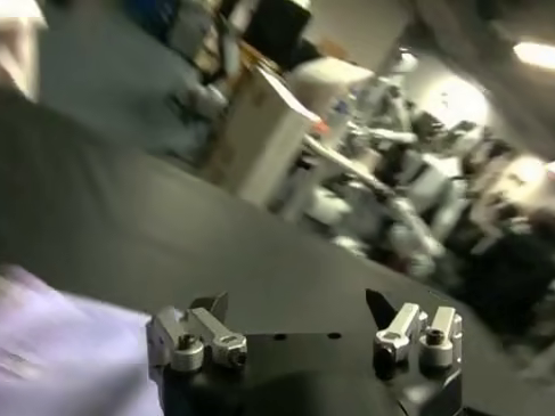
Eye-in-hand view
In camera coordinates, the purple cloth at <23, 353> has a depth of 245 mm.
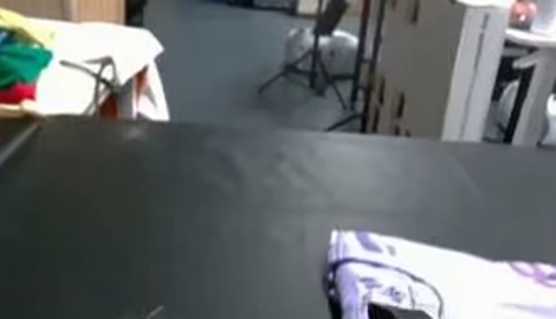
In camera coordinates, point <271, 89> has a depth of 3571 mm.
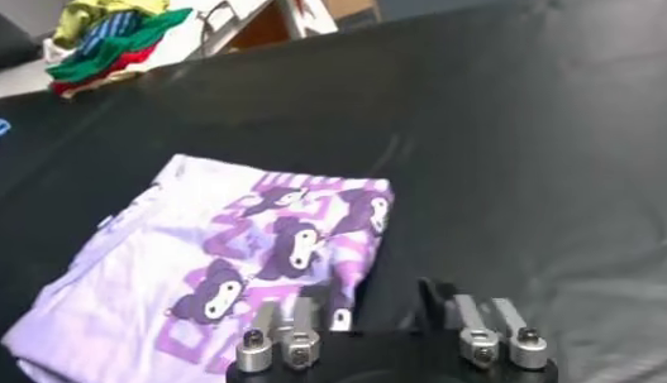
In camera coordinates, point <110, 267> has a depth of 312 mm.
